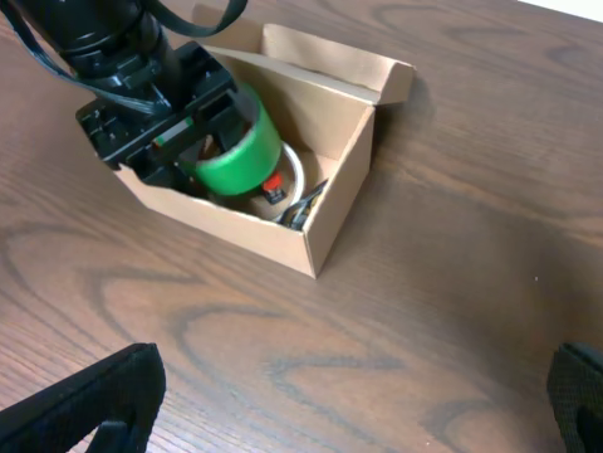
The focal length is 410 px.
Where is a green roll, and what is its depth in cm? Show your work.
Location: (233, 174)
Endpoints: (219, 194), (267, 112)
Apparent span = √((267 - 219)² + (194 - 112)²) = 95 px
True span ≈ 8.0 cm
Distance from the camera = focal length × true span / apparent span = 410 × 8.0 / 95 = 34.5 cm
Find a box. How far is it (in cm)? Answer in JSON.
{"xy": [322, 82], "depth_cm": 35.2}
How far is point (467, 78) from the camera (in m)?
0.503
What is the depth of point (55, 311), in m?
0.368
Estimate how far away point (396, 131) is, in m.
0.463
